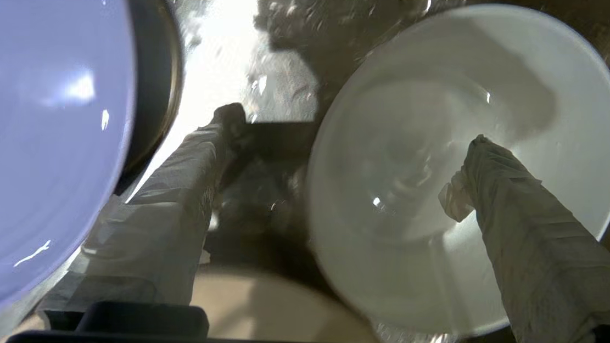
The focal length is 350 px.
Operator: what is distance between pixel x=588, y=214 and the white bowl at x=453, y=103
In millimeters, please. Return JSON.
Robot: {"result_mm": 69}
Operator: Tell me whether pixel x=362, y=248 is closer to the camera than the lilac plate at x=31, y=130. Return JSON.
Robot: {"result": false}
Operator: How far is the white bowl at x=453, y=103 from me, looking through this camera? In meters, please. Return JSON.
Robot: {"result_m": 0.153}
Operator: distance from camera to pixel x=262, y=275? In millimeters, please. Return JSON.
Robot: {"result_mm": 148}
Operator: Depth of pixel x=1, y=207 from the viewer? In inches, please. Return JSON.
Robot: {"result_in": 5.1}
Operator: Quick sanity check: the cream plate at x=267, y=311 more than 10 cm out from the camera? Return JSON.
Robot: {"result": true}
